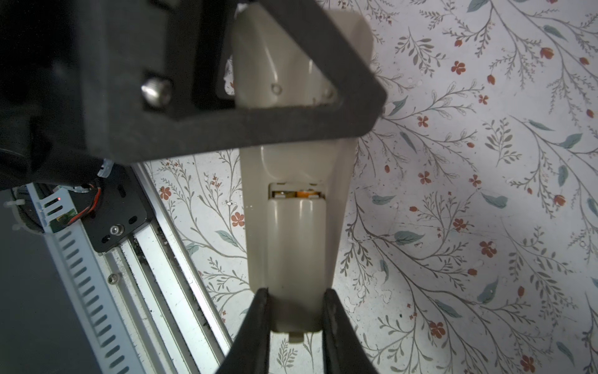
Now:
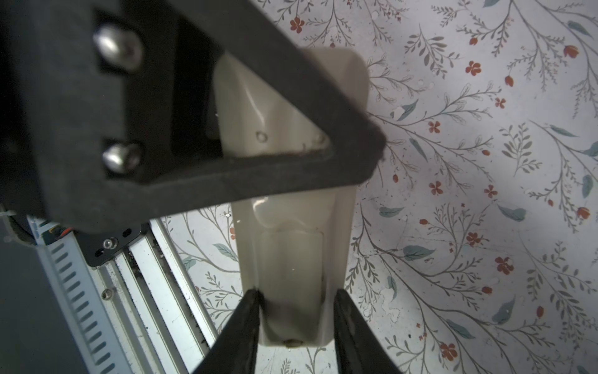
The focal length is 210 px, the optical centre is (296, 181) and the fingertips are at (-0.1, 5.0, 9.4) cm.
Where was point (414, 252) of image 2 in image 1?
[405, 237]
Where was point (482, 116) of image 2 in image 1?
[466, 112]
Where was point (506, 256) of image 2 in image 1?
[489, 240]
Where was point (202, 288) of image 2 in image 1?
[204, 272]
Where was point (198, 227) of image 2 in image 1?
[201, 215]
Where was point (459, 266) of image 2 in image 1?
[447, 250]
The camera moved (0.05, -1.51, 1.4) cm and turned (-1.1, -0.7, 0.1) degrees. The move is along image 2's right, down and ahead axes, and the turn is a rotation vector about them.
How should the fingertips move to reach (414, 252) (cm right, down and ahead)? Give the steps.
In image 1: (405, 237)
Lens distortion: small
With the camera's turn undone = (405, 237) rotated by (1.1, 0.7, -0.1) degrees = (408, 233)
Disparity in y = 233 - 252 = -19 px
Pixels from centre = 233 - 181 = 52 px
Depth = (focal length * move down - pixels from centre * move ahead) / disparity = (210 * (-1.51) - 52 * 1.4) / (-19) = (-317.1 - 72.8) / (-19) = -389.9 / (-19) = 20.5 cm
Right of the camera ~ 11.6 cm
Down from the camera ~ 6.5 cm
Offset = (right, down, depth) - fingertips = (11.6, 6.5, 20.5) - (-0.1, 5.0, 9.4) = (11.7, 1.5, 11.1) cm
Would closing now pinch that exact spot? no
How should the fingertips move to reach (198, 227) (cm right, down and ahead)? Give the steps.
In image 1: (201, 215)
Lens distortion: small
With the camera's turn undone = (201, 215) rotated by (1.1, 0.7, -0.1) degrees = (204, 211)
Disparity in y = 211 - 227 = -16 px
Pixels from centre = 211 - 181 = 30 px
Depth = (focal length * move down - pixels from centre * move ahead) / disparity = (210 * (-1.51) - 30 * 1.4) / (-16) = (-317.1 - 42) / (-16) = -359.1 / (-16) = 22.4 cm
Right of the camera ~ -10.5 cm
Down from the camera ~ 4.6 cm
Offset = (right, down, depth) - fingertips = (-10.5, 4.6, 22.4) - (-0.1, 5.0, 9.4) = (-10.4, -0.4, 13.0) cm
Would closing now pinch that exact spot? no
